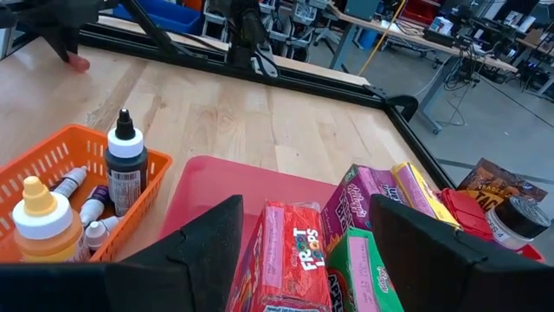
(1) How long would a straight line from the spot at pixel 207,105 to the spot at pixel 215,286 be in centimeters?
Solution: Around 44.5 centimetres.
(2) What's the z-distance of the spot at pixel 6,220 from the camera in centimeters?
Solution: About 23.7 centimetres.
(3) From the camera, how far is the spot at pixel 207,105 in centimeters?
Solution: Roughly 48.8 centimetres from the viewpoint.
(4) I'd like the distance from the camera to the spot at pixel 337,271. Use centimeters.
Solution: It's about 20.7 centimetres away.
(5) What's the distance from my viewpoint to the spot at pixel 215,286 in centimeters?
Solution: It's roughly 7.5 centimetres from the lens.
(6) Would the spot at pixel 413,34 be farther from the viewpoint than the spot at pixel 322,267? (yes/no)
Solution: yes
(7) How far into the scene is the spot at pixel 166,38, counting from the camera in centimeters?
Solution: I'd estimate 53.9 centimetres.
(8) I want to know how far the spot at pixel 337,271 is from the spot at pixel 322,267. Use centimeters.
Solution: It's about 4.8 centimetres.
